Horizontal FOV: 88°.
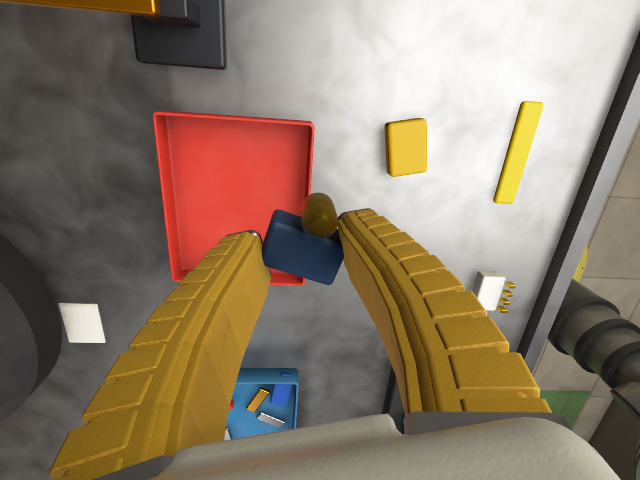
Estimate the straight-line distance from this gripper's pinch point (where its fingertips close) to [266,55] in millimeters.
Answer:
237

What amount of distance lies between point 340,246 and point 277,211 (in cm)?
3.7

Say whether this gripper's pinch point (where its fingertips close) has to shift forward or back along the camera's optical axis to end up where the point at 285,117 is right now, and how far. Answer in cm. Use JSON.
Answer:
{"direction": "forward", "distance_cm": 17.1}

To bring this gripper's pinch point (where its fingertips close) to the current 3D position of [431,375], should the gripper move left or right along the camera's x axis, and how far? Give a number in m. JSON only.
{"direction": "right", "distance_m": 0.031}

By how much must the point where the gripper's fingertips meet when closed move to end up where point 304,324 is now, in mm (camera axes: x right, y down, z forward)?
(-12, 108, 274)

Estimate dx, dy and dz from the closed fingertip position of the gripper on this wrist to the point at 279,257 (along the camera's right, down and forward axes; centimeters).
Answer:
(-1.1, 0.4, -0.7)

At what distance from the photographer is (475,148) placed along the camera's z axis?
1.193ft

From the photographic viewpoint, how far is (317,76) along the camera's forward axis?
1.070 ft

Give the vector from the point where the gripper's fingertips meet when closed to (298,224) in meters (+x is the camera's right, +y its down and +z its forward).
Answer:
(-0.002, -0.012, -0.007)

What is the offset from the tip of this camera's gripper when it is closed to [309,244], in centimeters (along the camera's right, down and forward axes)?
(0.4, -0.3, -0.9)

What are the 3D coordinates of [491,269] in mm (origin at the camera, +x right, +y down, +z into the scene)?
(220, 38, 426)

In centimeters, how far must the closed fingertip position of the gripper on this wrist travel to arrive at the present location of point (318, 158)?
21.1

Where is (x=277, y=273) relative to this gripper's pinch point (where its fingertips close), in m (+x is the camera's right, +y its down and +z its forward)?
(-0.043, 0.036, 0.236)

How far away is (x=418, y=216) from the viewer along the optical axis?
39.1 centimetres

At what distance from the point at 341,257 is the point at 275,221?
0.04 metres

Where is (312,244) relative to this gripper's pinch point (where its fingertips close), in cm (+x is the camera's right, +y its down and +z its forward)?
(0.5, -0.3, -0.9)

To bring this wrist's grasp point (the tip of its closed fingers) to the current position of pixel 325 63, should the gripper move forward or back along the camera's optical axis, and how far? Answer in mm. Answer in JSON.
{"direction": "forward", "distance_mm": 154}

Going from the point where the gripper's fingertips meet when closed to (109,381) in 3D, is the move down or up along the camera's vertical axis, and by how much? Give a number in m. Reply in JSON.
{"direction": "down", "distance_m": 0.030}

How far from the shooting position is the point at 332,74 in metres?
0.33

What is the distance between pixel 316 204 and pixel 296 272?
1.56 inches
